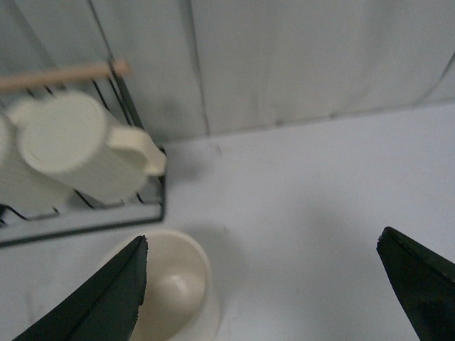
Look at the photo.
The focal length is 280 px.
Q: Should the small white glossy mug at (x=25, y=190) go left or right if it is to be horizontally centred in this photo?
(A) left
(B) right
A: (B) right
Q: right or left: gripper position relative to the cup in the photo?
(A) right
(B) left
A: (A) right
